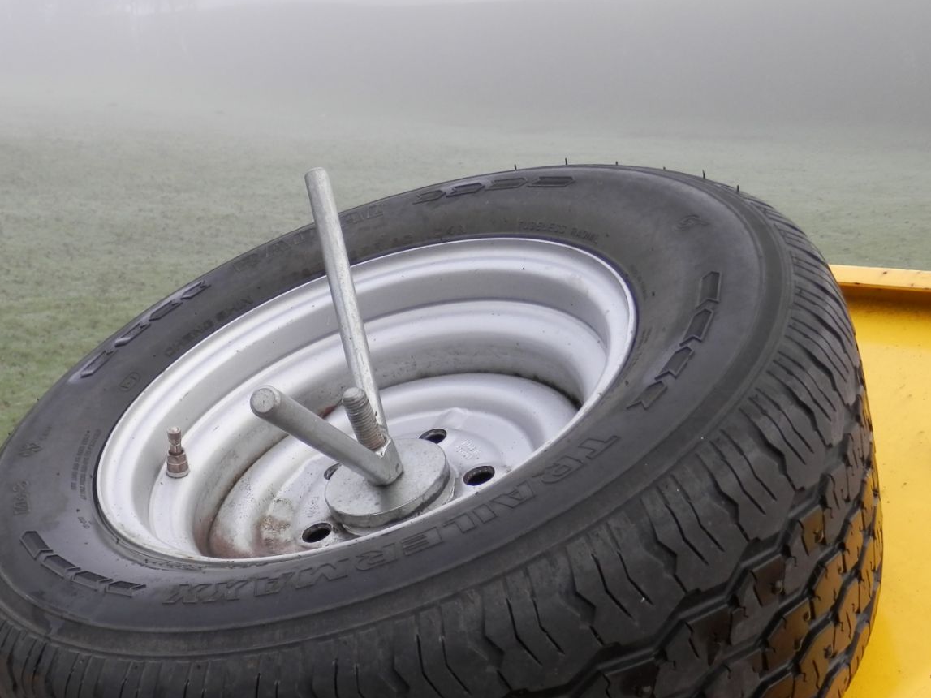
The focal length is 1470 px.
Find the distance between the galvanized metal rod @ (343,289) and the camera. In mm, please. 994
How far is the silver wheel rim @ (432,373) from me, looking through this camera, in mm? 1133
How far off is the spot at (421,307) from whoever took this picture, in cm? 113.0
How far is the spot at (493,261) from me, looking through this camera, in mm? 1070
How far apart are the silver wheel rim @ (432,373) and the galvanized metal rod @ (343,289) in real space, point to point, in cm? 16.2
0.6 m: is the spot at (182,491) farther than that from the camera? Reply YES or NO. YES
